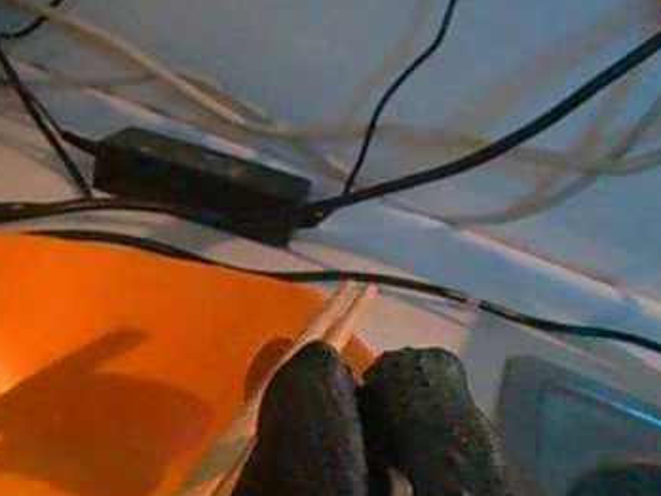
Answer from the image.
Depth reading at the surface at 348,94? Approximately 49.0 centimeters
Range to the surface at 251,120? Approximately 51.6 centimeters
Tell me if the surface at 90,443 is farther away than the surface at 515,479. Answer yes or no. Yes
At what distance from the camera does the surface at 612,160 appear? Approximately 45.6 centimeters
Estimate the distance from the camera to the surface at 187,265. Approximately 28.3 centimeters
Guess how far the surface at 181,200 is from the lens. Approximately 48.1 centimeters
Tell me the distance between the surface at 187,265 and the surface at 348,94. Approximately 23.9 centimeters
What is the Euclidean distance between the surface at 251,120 and the surface at 181,200? Approximately 7.6 centimeters
